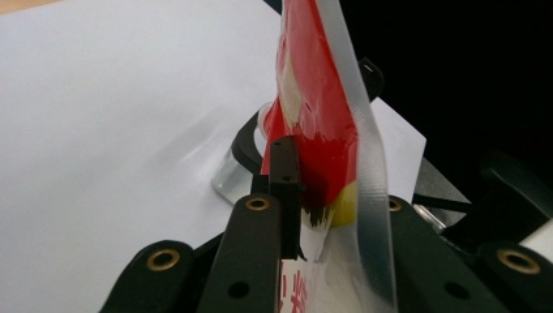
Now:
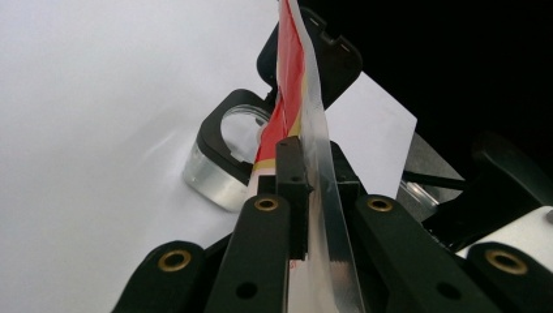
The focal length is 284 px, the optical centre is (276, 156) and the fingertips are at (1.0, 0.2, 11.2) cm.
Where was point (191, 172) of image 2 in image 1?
[218, 180]
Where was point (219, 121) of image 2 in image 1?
[252, 131]
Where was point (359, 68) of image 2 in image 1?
[380, 86]
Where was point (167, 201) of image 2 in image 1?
[196, 207]
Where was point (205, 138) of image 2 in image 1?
[240, 145]
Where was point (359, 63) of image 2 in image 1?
[381, 82]
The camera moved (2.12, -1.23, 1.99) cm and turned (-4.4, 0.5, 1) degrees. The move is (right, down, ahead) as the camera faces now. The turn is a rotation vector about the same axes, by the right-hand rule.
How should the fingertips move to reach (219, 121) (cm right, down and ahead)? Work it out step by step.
In image 1: (252, 131)
Lens distortion: small
With the camera's turn undone = (252, 131) rotated by (4.4, -0.5, -1) degrees = (249, 109)
Shift in x = 249 - 219 = 30 px
Pixels from centre = 249 - 276 = -27 px
Depth = (focal length · move right - pixels from centre · move ahead) / shift = (284 · 2.12 - (-27) · 1.99) / 30 = (602.08 - (-53.73)) / 30 = 655.81 / 30 = 21.9 cm
Right of the camera = (x - centre x) · depth / focal length = (219 - 276) · 21.9 / 284 = -4.4 cm
Down from the camera = (y - centre y) · depth / focal length = (121 - 156) · 21.9 / 284 = -2.7 cm
Offset = (right, down, depth) - fingertips = (-4.4, -2.7, 21.9) - (1.0, 0.2, 11.2) = (-5.4, -2.9, 10.7) cm
Would closing now pinch that exact spot? no
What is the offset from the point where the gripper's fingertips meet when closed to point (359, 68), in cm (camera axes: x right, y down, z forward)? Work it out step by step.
In image 1: (380, 86)
Lens distortion: small
With the camera's turn undone = (380, 86) rotated by (4.4, -0.5, -1) degrees = (378, 61)
Shift in x = 378 - 359 = 19 px
Pixels from centre = 378 - 276 = 102 px
Depth = (focal length · move right - pixels from centre · move ahead) / shift = (284 · 2.12 - 102 · 1.99) / 19 = (602.08 - 202.98) / 19 = 399.1 / 19 = 21.0 cm
Right of the camera = (x - centre x) · depth / focal length = (359 - 276) · 21.0 / 284 = 6.1 cm
Down from the camera = (y - centre y) · depth / focal length = (68 - 156) · 21.0 / 284 = -6.5 cm
Offset = (right, down, depth) - fingertips = (6.1, -6.5, 21.0) - (1.0, 0.2, 11.2) = (5.1, -6.7, 9.8) cm
Would closing now pinch that exact spot? no
